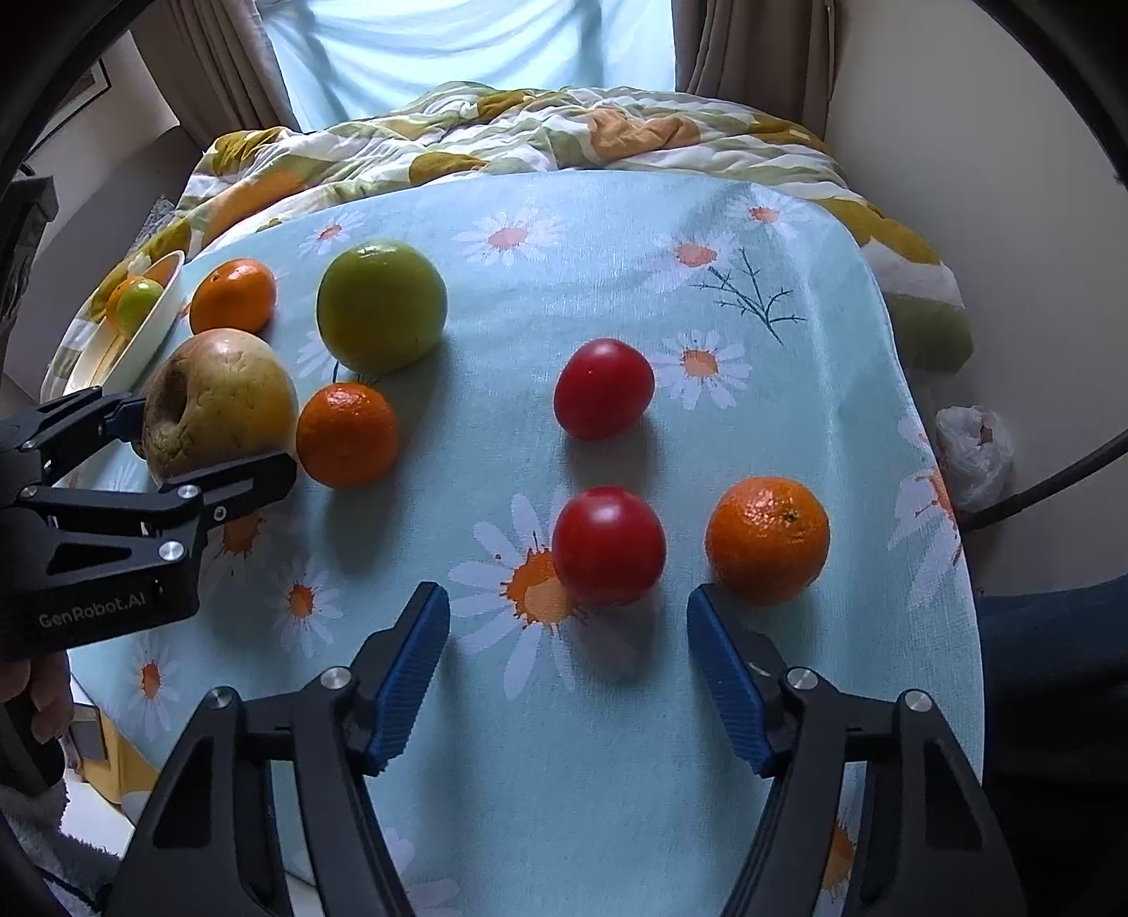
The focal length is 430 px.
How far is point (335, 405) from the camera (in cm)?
12.5
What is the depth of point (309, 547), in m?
0.14
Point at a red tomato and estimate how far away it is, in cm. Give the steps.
Position in the image: (608, 544)
Endpoints: (598, 486), (617, 605)
Apparent span = √((617 − 598)² + (605 − 486)²) = 121 px
Physical span ≈ 3.3 cm
Depth = focal length × physical span ÷ apparent span = 430 × 3.3 ÷ 121 = 11.7 cm
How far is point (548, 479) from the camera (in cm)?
14.4
